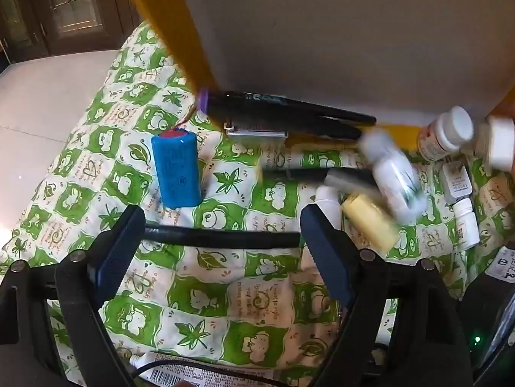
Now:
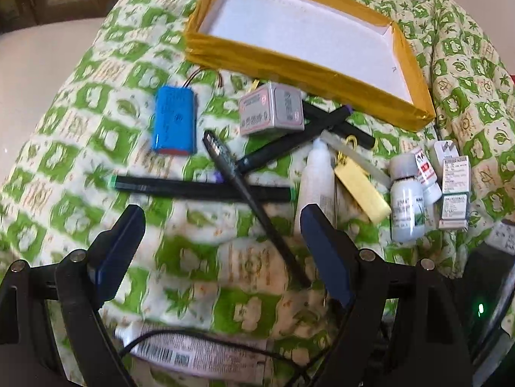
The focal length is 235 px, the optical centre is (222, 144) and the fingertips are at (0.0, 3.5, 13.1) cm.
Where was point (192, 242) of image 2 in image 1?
[202, 281]
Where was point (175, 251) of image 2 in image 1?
[186, 291]
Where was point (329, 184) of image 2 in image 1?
[336, 221]
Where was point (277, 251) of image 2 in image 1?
[284, 288]
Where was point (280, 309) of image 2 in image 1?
[287, 340]
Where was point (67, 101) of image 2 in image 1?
[81, 144]
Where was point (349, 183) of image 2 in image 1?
[357, 217]
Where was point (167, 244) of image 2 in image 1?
[178, 284]
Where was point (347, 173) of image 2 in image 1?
[355, 207]
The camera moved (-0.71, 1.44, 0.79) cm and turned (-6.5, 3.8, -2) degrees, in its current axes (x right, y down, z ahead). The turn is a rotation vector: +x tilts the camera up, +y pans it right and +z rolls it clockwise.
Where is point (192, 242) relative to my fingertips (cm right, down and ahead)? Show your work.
Same point in image 1: (202, 281)
Lens distortion: too large to triangulate
Depth by eye ≈ 14.8 cm
Right of the camera ≈ -2.0 cm
Down from the camera ≈ 6.6 cm
From the fingertips = (right, down, depth) - fingertips = (-2.0, 6.6, 14.8) - (0.0, 3.5, 13.1) = (-2.0, 3.1, 1.7) cm
Between the fingers? no
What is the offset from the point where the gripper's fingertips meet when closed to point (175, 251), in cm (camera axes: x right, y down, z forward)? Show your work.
Same point in image 1: (186, 291)
Lens distortion: too large to triangulate
Depth by eye ≈ 14.1 cm
Right of the camera ≈ -3.1 cm
Down from the camera ≈ 7.1 cm
From the fingertips = (right, down, depth) - fingertips = (-3.1, 7.1, 14.1) - (0.0, 3.5, 13.1) = (-3.1, 3.6, 1.0) cm
Between the fingers? no
